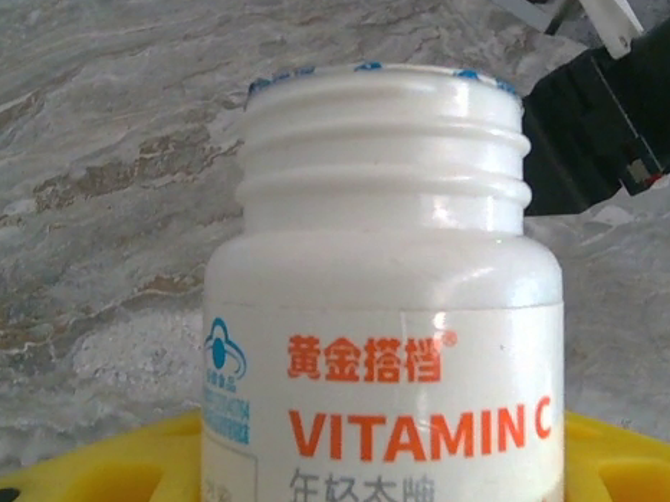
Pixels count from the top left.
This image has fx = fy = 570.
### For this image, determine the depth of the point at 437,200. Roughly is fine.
61 millimeters

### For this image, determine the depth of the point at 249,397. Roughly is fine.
61 millimeters

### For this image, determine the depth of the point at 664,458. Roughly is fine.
70 millimeters

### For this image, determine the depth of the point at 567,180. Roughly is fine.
250 millimeters

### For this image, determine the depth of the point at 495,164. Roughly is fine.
63 millimeters

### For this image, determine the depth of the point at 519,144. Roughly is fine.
67 millimeters

